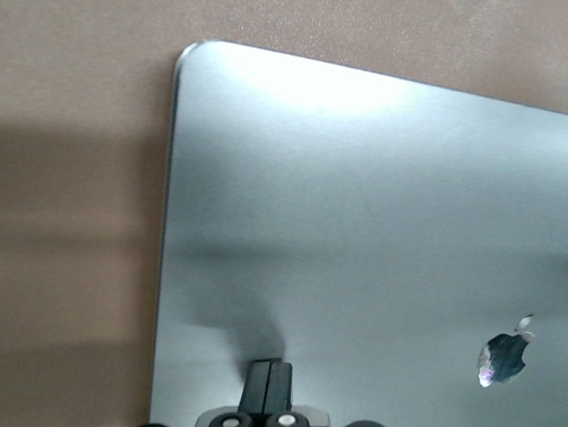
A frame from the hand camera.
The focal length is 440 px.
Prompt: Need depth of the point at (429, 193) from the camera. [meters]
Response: Approximately 0.171 meters.

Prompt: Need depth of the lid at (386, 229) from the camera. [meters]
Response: Approximately 0.169 meters.

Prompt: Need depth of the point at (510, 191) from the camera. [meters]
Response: Approximately 0.184 meters.

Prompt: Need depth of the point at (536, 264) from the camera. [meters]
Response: Approximately 0.200 meters.

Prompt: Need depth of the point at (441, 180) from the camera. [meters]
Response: Approximately 0.171 meters.

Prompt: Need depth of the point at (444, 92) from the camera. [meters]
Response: Approximately 0.163 meters.

